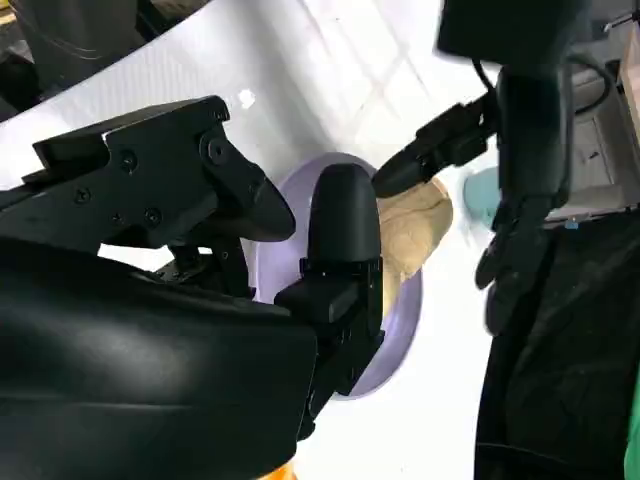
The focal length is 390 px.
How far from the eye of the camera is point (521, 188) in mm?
207

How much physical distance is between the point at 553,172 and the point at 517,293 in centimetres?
7.3

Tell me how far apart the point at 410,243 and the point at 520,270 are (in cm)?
10.1

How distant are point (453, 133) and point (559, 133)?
63mm

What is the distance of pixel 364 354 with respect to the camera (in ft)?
0.356

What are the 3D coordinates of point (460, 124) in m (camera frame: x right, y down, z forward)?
(0.087, -0.074, 0.242)

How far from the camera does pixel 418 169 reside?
0.252m

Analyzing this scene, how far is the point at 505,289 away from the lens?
0.229 meters

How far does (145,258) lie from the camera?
0.225 m

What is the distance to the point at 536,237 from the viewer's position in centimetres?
21.6

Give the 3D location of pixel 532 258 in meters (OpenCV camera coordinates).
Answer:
(0.120, 0.008, 0.221)

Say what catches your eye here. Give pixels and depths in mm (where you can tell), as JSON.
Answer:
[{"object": "towel", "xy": [409, 235], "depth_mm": 315}, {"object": "plate", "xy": [395, 335]}]

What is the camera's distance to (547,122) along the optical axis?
19.3 cm

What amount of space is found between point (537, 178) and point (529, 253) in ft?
0.142

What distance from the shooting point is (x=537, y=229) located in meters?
0.214
